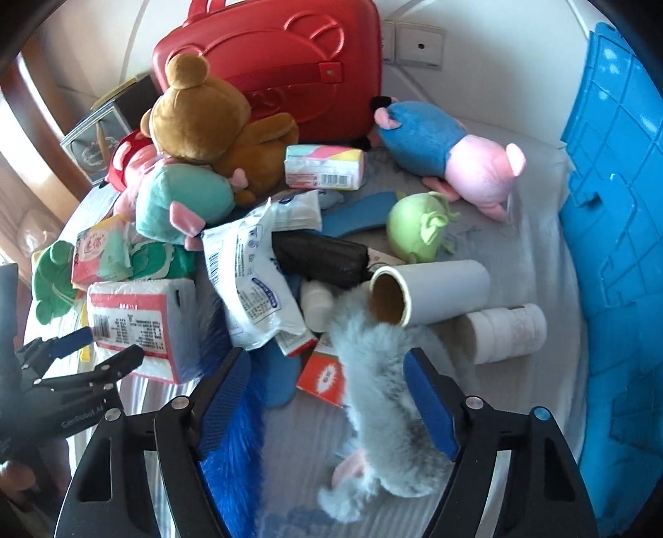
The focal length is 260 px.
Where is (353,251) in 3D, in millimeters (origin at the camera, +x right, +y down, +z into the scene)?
(20, -23, 189)

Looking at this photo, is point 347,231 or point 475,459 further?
point 347,231

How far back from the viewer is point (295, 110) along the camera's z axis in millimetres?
258

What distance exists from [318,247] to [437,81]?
1.289 ft

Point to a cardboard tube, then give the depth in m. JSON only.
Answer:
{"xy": [431, 292], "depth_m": 0.153}

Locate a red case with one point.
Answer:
[281,62]

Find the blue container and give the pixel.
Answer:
(613, 232)

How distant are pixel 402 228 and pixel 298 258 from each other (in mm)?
87

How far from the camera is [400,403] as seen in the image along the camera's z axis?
0.401 feet

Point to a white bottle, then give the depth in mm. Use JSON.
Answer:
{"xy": [504, 333], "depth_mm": 159}

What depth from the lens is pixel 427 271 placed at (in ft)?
0.531

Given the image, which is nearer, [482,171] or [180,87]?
[180,87]

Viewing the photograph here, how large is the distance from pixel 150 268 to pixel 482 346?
327mm

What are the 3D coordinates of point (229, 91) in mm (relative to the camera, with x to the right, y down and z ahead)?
(-91, -180, 177)

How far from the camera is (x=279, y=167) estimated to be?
0.245 meters

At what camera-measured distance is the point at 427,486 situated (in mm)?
110

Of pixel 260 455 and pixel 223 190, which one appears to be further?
pixel 223 190

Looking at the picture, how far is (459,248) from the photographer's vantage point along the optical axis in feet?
0.777

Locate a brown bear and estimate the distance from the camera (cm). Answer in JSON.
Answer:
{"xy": [198, 120], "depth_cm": 16.9}

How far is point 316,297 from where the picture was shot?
0.651 ft

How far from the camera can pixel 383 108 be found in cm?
22.6

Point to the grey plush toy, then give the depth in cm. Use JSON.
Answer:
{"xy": [385, 410], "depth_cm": 12.5}

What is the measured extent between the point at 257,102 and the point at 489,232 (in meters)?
0.312
